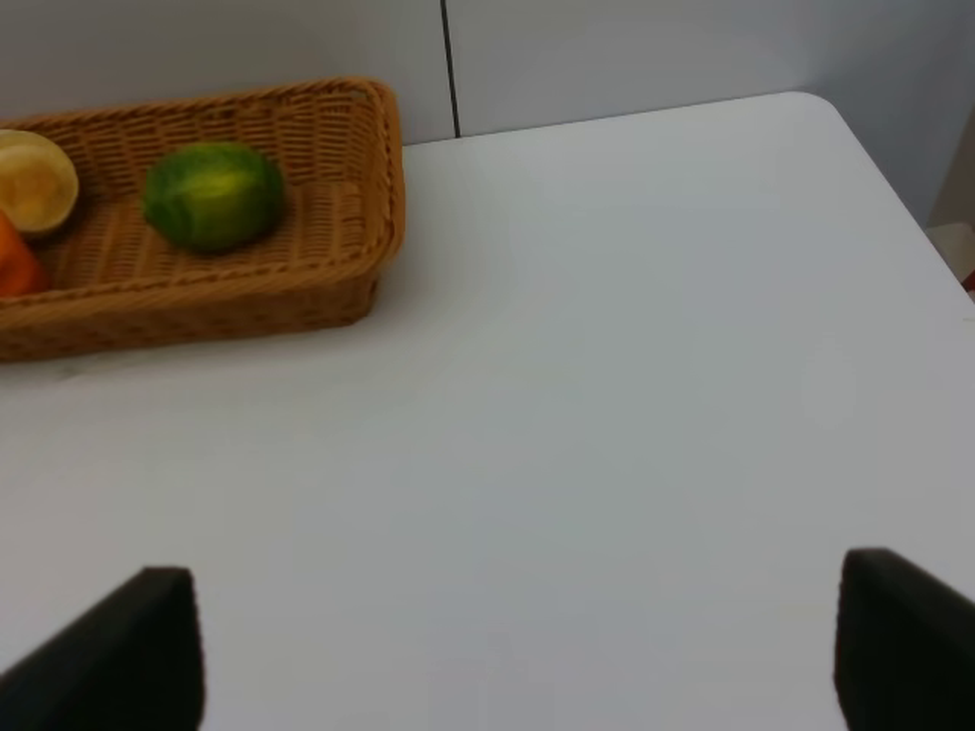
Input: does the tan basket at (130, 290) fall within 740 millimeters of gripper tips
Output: Yes.
